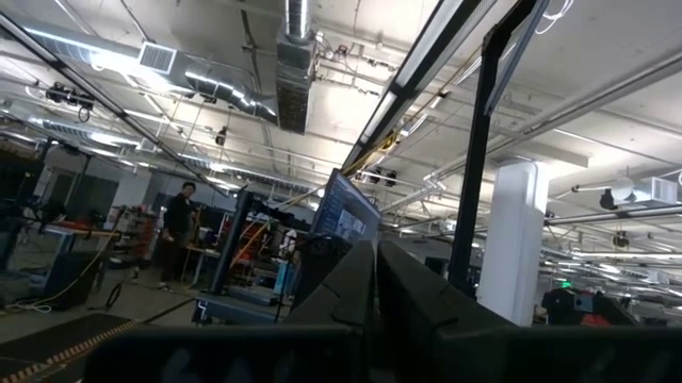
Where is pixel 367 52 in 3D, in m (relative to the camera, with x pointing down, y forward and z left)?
(-1.038, 2.518, -0.170)

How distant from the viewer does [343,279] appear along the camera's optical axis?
0.247 feet

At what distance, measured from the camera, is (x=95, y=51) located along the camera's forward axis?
2.78 meters

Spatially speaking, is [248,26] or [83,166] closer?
[248,26]

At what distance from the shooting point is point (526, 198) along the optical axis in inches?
130.69

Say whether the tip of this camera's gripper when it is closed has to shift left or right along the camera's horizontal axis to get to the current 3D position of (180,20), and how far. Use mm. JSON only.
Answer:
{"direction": "left", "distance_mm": 1267}

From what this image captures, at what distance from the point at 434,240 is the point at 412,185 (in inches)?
32.59

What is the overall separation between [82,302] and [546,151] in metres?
4.90

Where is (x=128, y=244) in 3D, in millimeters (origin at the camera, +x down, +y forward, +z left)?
(677, 4643, 2922)

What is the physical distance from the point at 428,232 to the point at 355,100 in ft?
8.25

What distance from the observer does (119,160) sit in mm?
4784

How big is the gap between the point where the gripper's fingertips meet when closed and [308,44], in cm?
237.5

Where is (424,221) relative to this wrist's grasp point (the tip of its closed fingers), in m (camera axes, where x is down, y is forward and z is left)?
(0.367, 4.728, -1.121)

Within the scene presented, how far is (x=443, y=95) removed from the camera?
2.72 metres

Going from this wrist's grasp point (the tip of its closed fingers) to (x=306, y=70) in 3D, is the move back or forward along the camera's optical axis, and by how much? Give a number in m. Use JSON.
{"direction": "forward", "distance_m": 2.352}

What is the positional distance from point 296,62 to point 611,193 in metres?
3.35

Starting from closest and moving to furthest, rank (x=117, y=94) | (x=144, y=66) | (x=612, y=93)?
(x=612, y=93) → (x=144, y=66) → (x=117, y=94)

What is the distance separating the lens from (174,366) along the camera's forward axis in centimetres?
3.4

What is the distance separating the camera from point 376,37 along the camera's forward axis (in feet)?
7.69

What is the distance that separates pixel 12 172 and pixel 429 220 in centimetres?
464.6

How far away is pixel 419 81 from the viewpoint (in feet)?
5.97

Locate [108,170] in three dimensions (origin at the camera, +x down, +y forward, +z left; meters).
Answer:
(-0.327, 4.747, 3.272)

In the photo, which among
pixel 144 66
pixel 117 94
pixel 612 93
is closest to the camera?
pixel 612 93

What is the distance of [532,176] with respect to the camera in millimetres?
3353

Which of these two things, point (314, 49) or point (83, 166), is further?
point (83, 166)

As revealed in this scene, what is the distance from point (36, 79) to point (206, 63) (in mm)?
2471

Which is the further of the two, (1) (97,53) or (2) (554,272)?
(2) (554,272)
